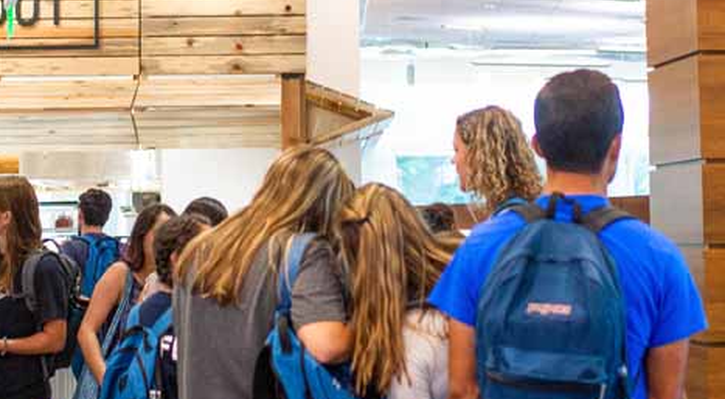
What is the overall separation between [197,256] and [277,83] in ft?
21.1

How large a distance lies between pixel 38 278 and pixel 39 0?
497cm

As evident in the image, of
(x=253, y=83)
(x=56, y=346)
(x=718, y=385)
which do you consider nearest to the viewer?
(x=718, y=385)

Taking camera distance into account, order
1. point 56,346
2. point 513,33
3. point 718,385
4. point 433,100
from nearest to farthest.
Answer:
point 718,385
point 56,346
point 513,33
point 433,100

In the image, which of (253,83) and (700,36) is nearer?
(700,36)

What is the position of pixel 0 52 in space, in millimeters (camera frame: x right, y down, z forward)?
(-2484, -1010, 9340)

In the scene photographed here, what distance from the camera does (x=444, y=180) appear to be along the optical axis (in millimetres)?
22458

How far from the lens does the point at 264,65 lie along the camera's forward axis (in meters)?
9.21

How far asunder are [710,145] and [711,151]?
2 cm

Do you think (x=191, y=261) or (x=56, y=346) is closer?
(x=191, y=261)

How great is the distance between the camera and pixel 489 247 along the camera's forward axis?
232 centimetres

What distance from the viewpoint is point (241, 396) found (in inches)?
106

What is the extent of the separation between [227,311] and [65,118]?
6673 millimetres

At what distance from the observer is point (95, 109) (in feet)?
29.4

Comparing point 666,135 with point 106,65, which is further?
point 106,65

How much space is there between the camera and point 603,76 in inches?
88.6

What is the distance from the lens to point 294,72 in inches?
360

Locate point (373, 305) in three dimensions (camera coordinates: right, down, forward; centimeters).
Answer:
(2, 20, 258)

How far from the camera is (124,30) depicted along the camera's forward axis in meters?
9.31

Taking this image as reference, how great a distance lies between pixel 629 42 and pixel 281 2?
30.6 feet

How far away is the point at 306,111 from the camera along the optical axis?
918 cm

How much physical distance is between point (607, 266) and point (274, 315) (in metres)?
0.80

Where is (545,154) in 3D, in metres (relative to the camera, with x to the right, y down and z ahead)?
(0.32, -0.08, 2.30)
